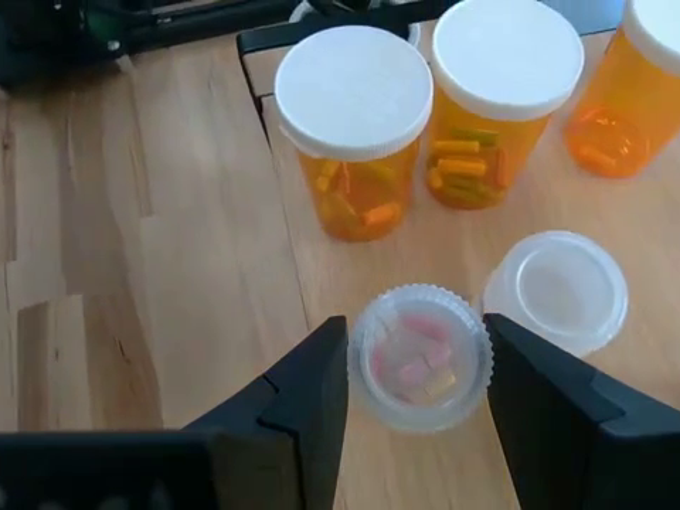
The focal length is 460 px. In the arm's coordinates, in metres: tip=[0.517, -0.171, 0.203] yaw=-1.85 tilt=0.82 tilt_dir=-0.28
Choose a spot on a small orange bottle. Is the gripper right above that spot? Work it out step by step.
Small orange bottle: pixel (353, 75)
Going straight down, the gripper lands at: (419, 333)
Offset right in the picture ≈ -0.018 m
Offset up in the picture ≈ 0.072 m
Picture right, in the arm's axes = (cos(yaw), sin(yaw)) = (cos(-1.85), sin(-1.85)) = (-0.276, -0.961)
Picture up, in the arm's axes = (-sin(yaw), cos(yaw)) = (0.961, -0.276)
Move = offset right * picture right + offset up * picture up = -0.018 * (-0.276, -0.961) + 0.072 * (0.961, -0.276) = (0.074, -0.003) m
New position = tip + move = (0.517, -0.171) + (0.074, -0.003) = (0.591, -0.174) m
Distance to move = sqrt(0.074^2 + (-0.003)^2) = 0.074 m
Lined up (within 0.02 m)? 0.074 >= 0.02, so no
